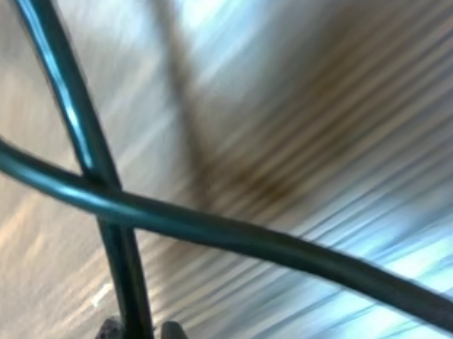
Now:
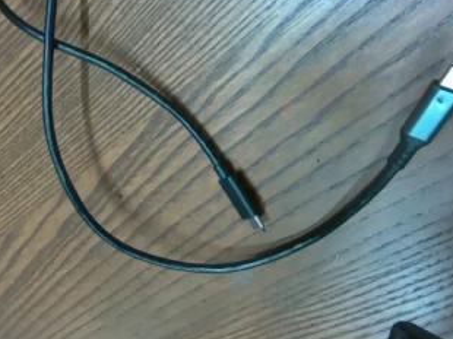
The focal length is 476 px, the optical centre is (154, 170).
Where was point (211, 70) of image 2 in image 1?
[233, 311]
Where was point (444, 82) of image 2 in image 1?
out of view
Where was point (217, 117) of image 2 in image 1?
out of view
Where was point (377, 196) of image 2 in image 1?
out of view
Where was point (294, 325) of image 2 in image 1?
out of view
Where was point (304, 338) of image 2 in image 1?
out of view
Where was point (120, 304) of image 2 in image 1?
out of view
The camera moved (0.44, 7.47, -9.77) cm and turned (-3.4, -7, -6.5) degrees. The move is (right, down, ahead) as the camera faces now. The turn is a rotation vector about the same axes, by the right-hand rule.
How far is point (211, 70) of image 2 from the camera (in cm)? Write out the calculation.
Match in image 1: (233, 311)
Lens distortion: small
Without the rotation = (233, 311) rotated by (3.4, 7, 6.5) degrees = (277, 295)
Disparity in y = 295 − 70 = 225 px
Pixels from centre = 295 − 170 = 125 px
Depth = (focal length × move down − pixels from centre × move ahead) / disparity = (476 × 7.47 − 125 × (-9.77)) / 225 = (3555.72 − (-1221.25)) / 225 = 4776.97 / 225 = 21.2 cm
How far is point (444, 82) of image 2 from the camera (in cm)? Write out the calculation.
Match in image 1: out of view, so can't triangulate
Depth by eye ≈ 16.4 cm
